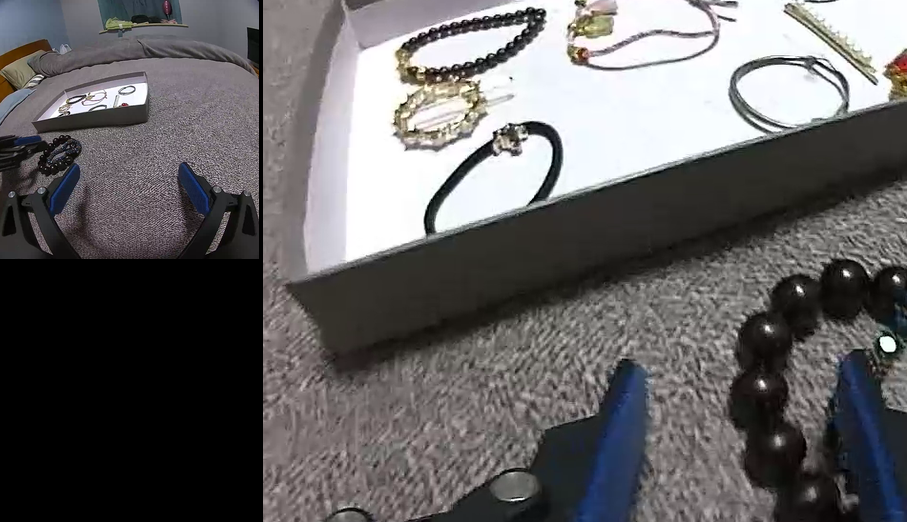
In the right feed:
Point (479, 455) sits fourteen centimetres from the camera.
With the grey tray located at (649, 229) set to zero depth, point (614, 18) sits at ten centimetres.
The camera is separated from point (740, 197) by sixteen centimetres.
Relative to the camera, point (539, 82) sits at a depth of twenty-four centimetres.
The depth of point (514, 412) is fifteen centimetres.
Measured from the camera, the farther of point (622, 1) and point (649, 120) is point (622, 1).
The 3D distance between point (479, 455) and the grey tray located at (649, 229) comes to eight centimetres.
